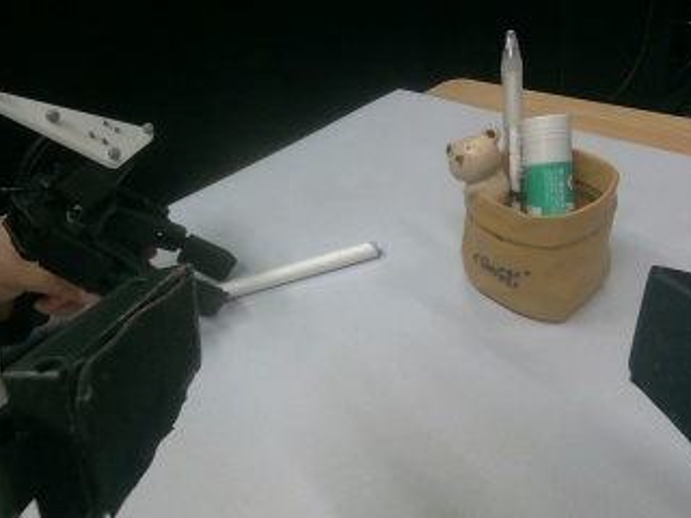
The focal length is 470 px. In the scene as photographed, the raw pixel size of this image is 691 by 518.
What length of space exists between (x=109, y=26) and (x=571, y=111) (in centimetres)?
71.4

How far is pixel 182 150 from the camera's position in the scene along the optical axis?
2.883ft

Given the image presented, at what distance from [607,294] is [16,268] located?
14.03 inches

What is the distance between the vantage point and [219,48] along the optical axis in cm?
87.6

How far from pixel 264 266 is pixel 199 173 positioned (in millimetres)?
594

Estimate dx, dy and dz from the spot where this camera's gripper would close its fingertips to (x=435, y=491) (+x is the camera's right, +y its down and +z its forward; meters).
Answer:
(0.027, 0.099, 0.098)

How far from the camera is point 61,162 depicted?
282 mm

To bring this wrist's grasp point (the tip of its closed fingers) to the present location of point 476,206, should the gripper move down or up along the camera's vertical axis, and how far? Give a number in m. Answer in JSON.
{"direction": "up", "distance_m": 0.035}

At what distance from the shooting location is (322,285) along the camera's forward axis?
342 millimetres

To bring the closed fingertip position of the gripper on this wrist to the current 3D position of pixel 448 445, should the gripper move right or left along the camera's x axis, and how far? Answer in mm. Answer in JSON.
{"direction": "right", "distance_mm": 36}

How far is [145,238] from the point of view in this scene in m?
0.333

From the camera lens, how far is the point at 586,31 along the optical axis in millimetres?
1302

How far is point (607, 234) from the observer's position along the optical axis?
0.793ft

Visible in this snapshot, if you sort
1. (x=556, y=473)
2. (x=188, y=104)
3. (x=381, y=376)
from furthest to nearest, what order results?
(x=188, y=104)
(x=381, y=376)
(x=556, y=473)

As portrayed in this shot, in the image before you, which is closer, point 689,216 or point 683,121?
point 689,216

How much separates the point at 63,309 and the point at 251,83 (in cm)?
71.8

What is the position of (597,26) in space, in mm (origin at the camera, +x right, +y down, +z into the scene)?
(709, -654, 1282)

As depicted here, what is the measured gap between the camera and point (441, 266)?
32.6cm

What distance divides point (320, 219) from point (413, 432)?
0.729 feet

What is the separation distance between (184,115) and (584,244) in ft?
2.624

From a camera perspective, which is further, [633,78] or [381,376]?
[633,78]

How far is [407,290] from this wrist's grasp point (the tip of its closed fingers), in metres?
0.206

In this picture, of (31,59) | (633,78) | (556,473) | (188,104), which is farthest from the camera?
(633,78)

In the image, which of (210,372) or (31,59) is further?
(31,59)

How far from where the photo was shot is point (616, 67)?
4.331 ft

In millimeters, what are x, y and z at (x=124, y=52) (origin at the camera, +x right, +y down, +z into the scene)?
(-365, -341, 788)

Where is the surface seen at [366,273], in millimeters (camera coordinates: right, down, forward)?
(15, 10, 341)
